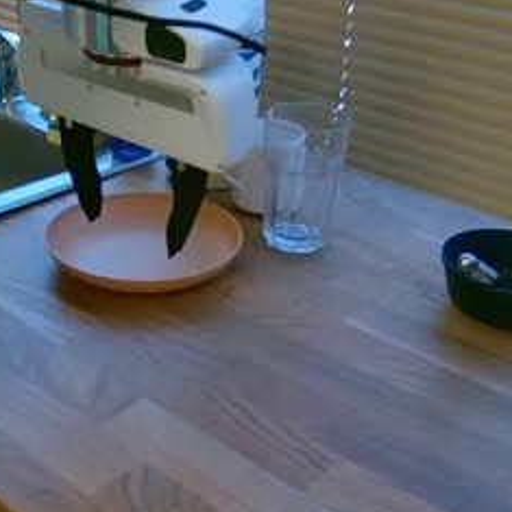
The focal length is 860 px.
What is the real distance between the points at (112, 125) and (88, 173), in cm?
6.7
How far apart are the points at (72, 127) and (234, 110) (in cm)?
16.1
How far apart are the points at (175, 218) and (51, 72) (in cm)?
14.4
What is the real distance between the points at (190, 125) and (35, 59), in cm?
14.4
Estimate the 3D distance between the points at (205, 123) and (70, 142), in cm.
14.8
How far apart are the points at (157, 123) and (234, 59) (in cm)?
7.2
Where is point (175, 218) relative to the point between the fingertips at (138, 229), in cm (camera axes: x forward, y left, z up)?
-5.2, -2.9, 0.3
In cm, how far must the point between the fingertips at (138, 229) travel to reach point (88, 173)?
6.2
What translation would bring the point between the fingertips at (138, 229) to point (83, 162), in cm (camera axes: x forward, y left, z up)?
-2.0, 4.3, 5.2
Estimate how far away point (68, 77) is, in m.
0.637
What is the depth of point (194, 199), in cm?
65.1
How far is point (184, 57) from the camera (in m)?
0.541
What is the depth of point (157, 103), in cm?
59.5
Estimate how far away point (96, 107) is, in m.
0.635
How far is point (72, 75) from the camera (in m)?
0.633
